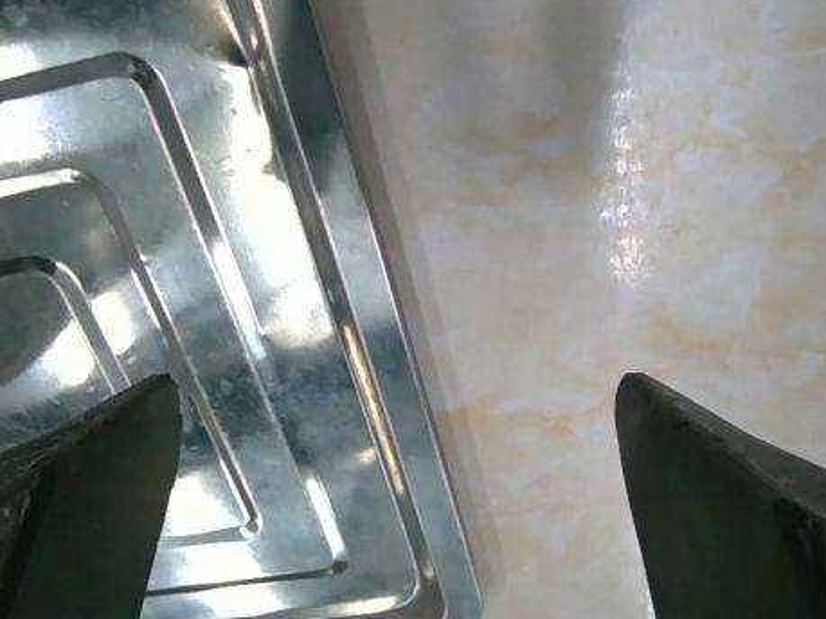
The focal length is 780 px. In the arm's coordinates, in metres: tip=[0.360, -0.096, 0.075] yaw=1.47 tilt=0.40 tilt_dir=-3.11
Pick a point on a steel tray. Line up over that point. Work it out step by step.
Steel tray: at (11, 204)
Going straight down, the gripper lands at: (413, 257)
Gap right in the picture ≈ -0.104 m
Gap up in the picture ≈ 0.012 m
Picture right, in the arm's axes = (cos(yaw), sin(yaw)) = (cos(1.47), sin(1.47)) = (0.101, 0.995)
Picture up, in the arm's axes = (-sin(yaw), cos(yaw)) = (-0.995, 0.101)
Move = gap right · picture right + gap up · picture up = -0.104 · (0.101, 0.995) + 0.012 · (-0.995, 0.101) = (-0.022, -0.102) m
Goal = tip + move = (0.360, -0.096) + (-0.022, -0.102) = (0.338, -0.198) m
Distance to move = √((-0.022)² + (-0.102)²) = 0.104 m
Lined up to begin with (within 0.02 m)? 0.104 ≥ 0.02, so no
